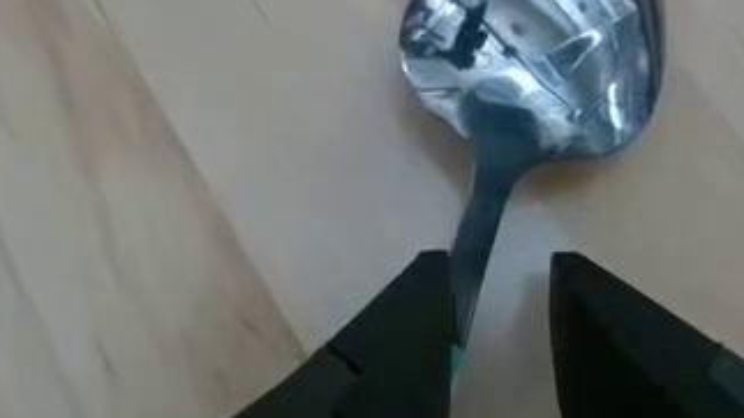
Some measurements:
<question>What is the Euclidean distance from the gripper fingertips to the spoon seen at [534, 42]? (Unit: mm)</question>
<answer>35 mm</answer>
